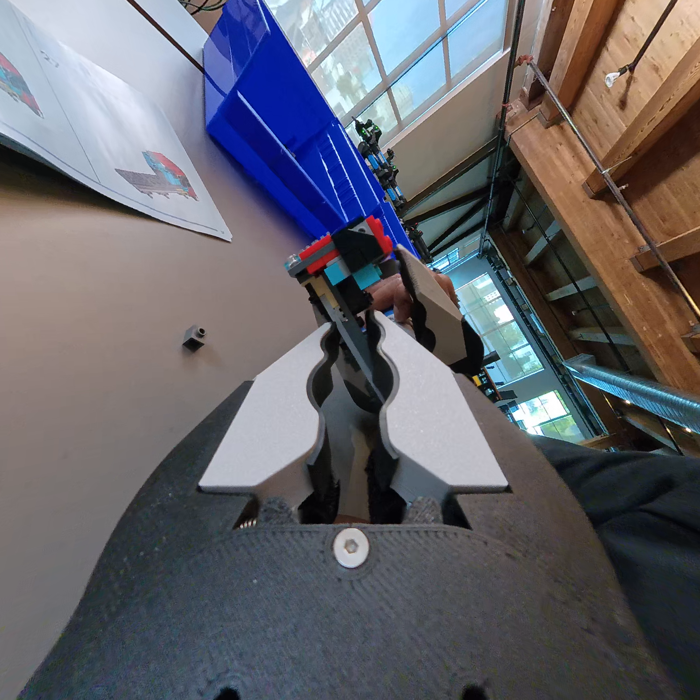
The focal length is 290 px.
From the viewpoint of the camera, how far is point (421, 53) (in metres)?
3.103

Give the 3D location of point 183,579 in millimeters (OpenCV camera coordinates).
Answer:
(-26, 36, 47)

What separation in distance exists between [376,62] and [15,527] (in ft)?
13.717

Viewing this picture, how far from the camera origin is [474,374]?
225 mm

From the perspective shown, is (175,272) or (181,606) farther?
(175,272)

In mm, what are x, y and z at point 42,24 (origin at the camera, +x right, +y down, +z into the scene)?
(-188, -200, 180)

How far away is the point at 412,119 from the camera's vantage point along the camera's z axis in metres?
3.913

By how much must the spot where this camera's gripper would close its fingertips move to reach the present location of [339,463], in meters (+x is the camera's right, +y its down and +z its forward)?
(-0.008, 0.102, 0.071)

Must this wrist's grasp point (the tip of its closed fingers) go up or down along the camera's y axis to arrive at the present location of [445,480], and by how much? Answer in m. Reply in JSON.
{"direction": "down", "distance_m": 0.045}

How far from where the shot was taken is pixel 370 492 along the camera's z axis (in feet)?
0.785

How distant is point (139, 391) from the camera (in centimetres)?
12.6

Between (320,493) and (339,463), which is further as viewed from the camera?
(339,463)

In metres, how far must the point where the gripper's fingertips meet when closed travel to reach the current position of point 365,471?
0.154

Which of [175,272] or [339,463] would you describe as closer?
[175,272]

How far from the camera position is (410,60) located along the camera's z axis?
3.129 m

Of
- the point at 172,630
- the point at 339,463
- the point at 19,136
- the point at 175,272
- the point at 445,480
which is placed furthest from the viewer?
the point at 339,463

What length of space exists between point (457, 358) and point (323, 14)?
3578 mm

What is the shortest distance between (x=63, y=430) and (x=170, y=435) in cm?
3.6

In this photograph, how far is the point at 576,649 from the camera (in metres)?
0.040

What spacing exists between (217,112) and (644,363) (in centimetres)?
660.5

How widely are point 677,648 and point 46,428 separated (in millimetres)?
344

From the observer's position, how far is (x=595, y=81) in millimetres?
3421

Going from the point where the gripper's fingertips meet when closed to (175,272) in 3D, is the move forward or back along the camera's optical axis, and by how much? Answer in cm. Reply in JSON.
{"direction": "forward", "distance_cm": 2.4}

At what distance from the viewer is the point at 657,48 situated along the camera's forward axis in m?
2.651

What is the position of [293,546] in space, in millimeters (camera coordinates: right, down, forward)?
(-10, 34, 51)

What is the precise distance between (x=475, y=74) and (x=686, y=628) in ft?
16.655

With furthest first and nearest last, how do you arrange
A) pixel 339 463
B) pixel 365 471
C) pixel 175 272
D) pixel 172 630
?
pixel 365 471 > pixel 339 463 > pixel 175 272 > pixel 172 630
